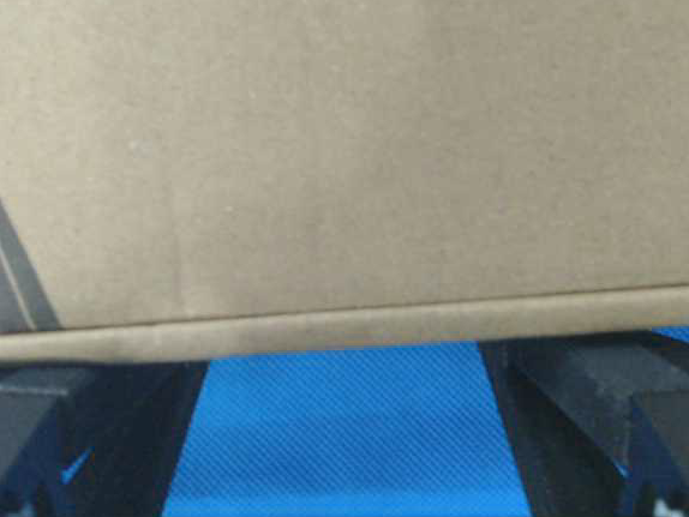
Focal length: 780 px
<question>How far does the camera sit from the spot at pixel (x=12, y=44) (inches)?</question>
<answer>3.3</answer>
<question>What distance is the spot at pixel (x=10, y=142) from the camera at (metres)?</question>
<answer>0.089</answer>
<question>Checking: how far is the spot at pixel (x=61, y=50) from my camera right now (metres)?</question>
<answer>0.084</answer>
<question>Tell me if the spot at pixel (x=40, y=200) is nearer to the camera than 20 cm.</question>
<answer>Yep</answer>
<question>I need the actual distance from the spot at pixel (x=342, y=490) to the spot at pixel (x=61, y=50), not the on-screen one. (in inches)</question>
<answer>5.5</answer>
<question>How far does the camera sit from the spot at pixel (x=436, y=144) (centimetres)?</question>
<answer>8.4</answer>
